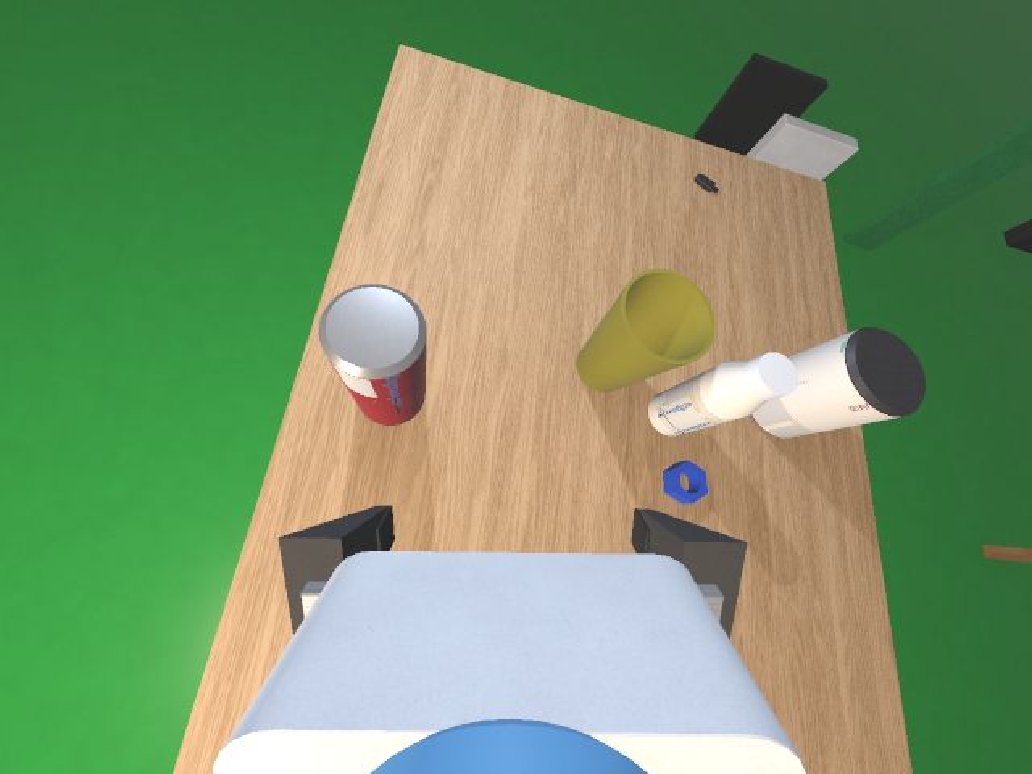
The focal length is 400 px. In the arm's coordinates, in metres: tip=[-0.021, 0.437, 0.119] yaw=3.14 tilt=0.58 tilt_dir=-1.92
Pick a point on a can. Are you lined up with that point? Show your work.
Can: pixel (378, 350)
Where the gripper would land: (470, 514)
Gap right in the picture: about -0.065 m
Gap up in the picture: about 0.081 m
Picture right, in the arm's axes = (cos(yaw), sin(yaw)) = (cos(3.14), sin(3.14)) = (-1.000, 0.002)
Picture up, in the arm's axes = (-sin(yaw), cos(yaw)) = (-0.002, -1.000)
Move = gap right * picture right + gap up * picture up = -0.065 * (-1.000, 0.002) + 0.081 * (-0.002, -1.000) = (0.065, -0.081) m
Target = tip + move = (-0.021, 0.437) + (0.065, -0.081) = (0.044, 0.356) m
Length of the move = sqrt(0.065^2 + (-0.081)^2) = 0.104 m
Lined up (within 0.02 m)? 0.104 >= 0.02, so no
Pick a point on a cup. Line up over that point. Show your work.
Cup: pixel (657, 323)
Where the gripper would land: (470, 514)
Gap right in the picture: about 0.140 m
Gap up in the picture: about 0.152 m
Picture right, in the arm's axes = (cos(yaw), sin(yaw)) = (cos(3.14), sin(3.14)) = (-1.000, 0.002)
Picture up, in the arm's axes = (-sin(yaw), cos(yaw)) = (-0.002, -1.000)
Move = gap right * picture right + gap up * picture up = 0.140 * (-1.000, 0.002) + 0.152 * (-0.002, -1.000) = (-0.140, -0.152) m
Target = tip + move = (-0.021, 0.437) + (-0.140, -0.152) = (-0.161, 0.285) m
Length of the move = sqrt((-0.140)^2 + (-0.152)^2) = 0.207 m
Already lined up (within 0.02 m)? 0.207 >= 0.02, so no
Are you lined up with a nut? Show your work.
Nut: pixel (694, 482)
Where the gripper would land: (470, 514)
Gap right in the picture: about 0.198 m
Gap up in the picture: about 0.028 m
Picture right, in the arm's axes = (cos(yaw), sin(yaw)) = (cos(3.14), sin(3.14)) = (-1.000, 0.002)
Picture up, in the arm's axes = (-sin(yaw), cos(yaw)) = (-0.002, -1.000)
Move = gap right * picture right + gap up * picture up = 0.198 * (-1.000, 0.002) + 0.028 * (-0.002, -1.000) = (-0.198, -0.028) m
Target = tip + move = (-0.021, 0.437) + (-0.198, -0.028) = (-0.219, 0.409) m
Length of the move = sqrt((-0.198)^2 + (-0.028)^2) = 0.200 m
Lined up (within 0.02 m)? 0.200 >= 0.02, so no
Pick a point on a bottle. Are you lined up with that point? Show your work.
Bottle: pixel (723, 394)
Where the gripper would land: (470, 514)
Gap right in the picture: about 0.167 m
Gap up in the picture: about 0.085 m
Picture right, in the arm's axes = (cos(yaw), sin(yaw)) = (cos(3.14), sin(3.14)) = (-1.000, 0.002)
Picture up, in the arm's axes = (-sin(yaw), cos(yaw)) = (-0.002, -1.000)
Move = gap right * picture right + gap up * picture up = 0.167 * (-1.000, 0.002) + 0.085 * (-0.002, -1.000) = (-0.167, -0.085) m
Target = tip + move = (-0.021, 0.437) + (-0.167, -0.085) = (-0.188, 0.352) m
Length of the move = sqrt((-0.167)^2 + (-0.085)^2) = 0.187 m
Lined up (within 0.02 m)? 0.187 >= 0.02, so no
